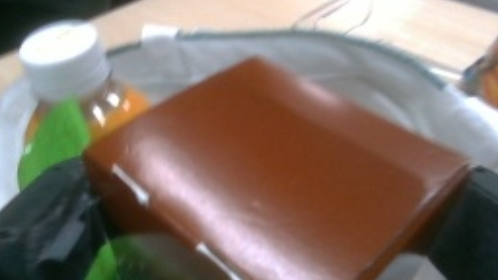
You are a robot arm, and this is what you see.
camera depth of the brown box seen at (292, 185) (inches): 2.7
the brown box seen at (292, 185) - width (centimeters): 5.0
